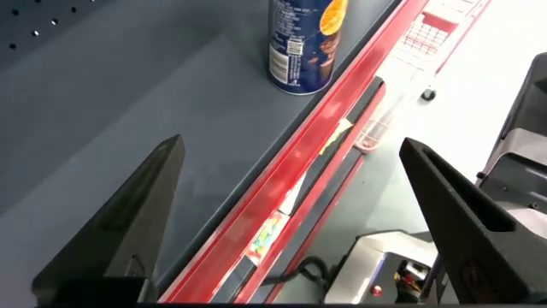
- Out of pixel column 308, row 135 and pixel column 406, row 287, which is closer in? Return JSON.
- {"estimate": "pixel column 308, row 135"}
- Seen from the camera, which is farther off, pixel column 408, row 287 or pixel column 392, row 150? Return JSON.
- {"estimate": "pixel column 392, row 150"}
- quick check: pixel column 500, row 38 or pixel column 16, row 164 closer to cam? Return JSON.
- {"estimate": "pixel column 16, row 164"}
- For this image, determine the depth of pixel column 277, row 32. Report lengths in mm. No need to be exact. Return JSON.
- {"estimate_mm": 224}
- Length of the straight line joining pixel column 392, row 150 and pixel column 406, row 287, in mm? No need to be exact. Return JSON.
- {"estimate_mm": 623}
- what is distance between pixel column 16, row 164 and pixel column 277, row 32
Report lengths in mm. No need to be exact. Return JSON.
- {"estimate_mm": 246}
